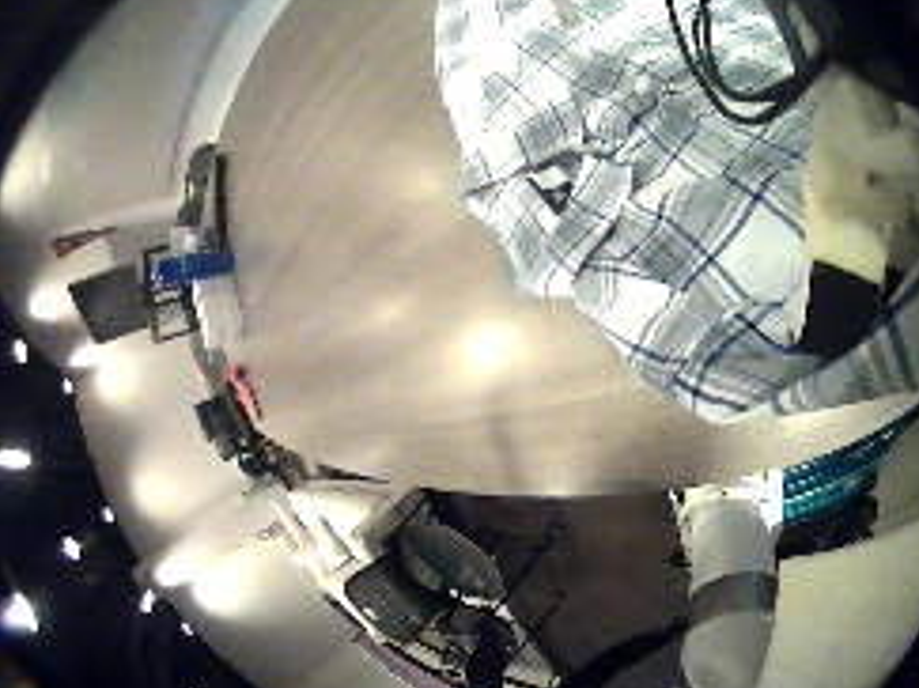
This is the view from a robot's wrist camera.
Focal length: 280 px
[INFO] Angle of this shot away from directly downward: 38°
